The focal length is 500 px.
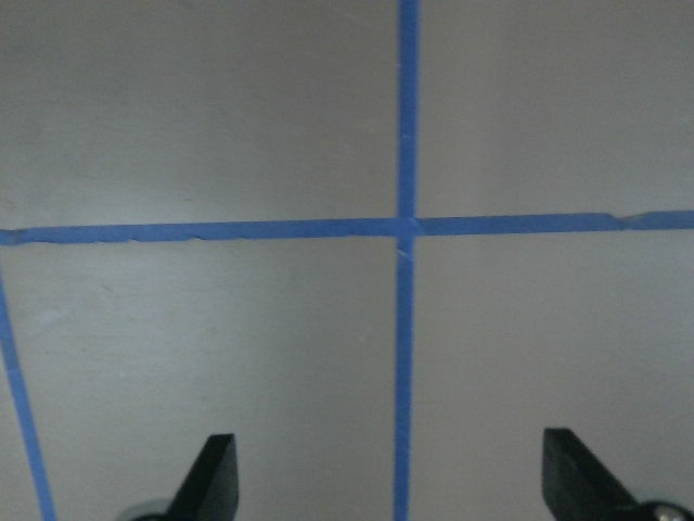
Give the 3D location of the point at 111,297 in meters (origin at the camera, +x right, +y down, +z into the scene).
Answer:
(-0.139, 0.022, 0.294)

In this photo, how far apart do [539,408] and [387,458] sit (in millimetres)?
98

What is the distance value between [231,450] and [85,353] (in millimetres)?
212

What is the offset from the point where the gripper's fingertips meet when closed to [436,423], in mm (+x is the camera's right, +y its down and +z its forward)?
(41, 42, 148)

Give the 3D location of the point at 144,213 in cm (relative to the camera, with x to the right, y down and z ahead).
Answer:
(-11.3, -2.6, 27.8)

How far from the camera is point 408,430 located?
311 millimetres

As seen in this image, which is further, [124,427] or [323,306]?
[124,427]

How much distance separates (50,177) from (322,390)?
0.194 metres

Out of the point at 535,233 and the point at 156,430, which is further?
the point at 156,430

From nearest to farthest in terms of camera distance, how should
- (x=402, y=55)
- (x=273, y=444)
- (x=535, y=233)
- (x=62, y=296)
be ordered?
(x=402, y=55) < (x=535, y=233) < (x=62, y=296) < (x=273, y=444)

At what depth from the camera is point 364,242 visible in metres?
0.277

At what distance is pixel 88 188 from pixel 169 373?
118mm

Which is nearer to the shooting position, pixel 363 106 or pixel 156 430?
pixel 363 106

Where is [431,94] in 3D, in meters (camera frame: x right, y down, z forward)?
(0.041, -0.083, 0.252)

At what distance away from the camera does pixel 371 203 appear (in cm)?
27.0

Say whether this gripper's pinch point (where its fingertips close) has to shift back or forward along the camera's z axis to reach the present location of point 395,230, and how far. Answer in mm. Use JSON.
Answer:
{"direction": "forward", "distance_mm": 114}

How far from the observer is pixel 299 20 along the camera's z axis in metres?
0.245

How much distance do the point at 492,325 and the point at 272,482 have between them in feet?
0.571

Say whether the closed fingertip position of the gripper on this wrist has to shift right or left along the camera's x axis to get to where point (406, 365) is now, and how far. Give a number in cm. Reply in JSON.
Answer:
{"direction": "right", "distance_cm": 2.2}

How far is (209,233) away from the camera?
279 millimetres

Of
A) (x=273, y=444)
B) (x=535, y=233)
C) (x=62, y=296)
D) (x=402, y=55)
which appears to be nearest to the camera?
(x=402, y=55)

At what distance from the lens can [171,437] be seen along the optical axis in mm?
320

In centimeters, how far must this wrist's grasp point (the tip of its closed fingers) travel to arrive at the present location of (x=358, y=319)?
13.2

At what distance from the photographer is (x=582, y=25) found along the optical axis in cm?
24.0

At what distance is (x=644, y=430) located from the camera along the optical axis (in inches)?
11.93

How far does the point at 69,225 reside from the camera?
0.924 feet

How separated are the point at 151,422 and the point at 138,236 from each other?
4.79 inches
